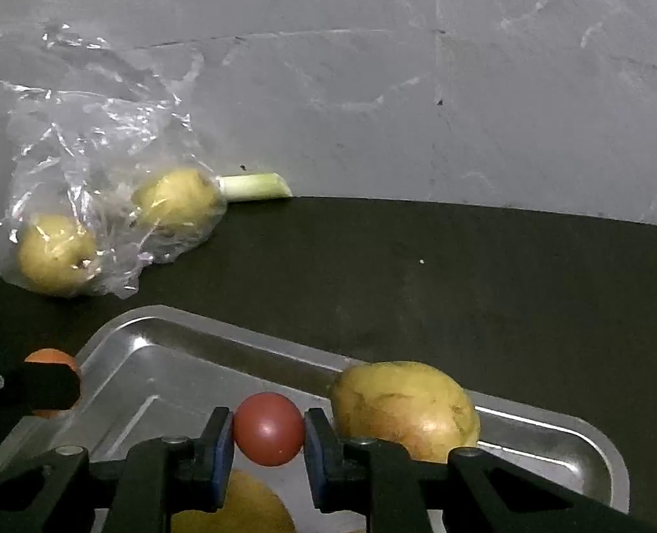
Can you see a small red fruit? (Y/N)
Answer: Y.
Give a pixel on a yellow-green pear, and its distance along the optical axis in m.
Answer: (406,409), 0.18 m
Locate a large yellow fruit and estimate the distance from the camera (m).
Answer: (244,515), 0.15 m
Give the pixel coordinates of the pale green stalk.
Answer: (254,186)
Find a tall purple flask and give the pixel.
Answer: I can't find the tall purple flask in this picture.
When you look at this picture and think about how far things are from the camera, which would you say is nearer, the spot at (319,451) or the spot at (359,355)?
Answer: The spot at (319,451).
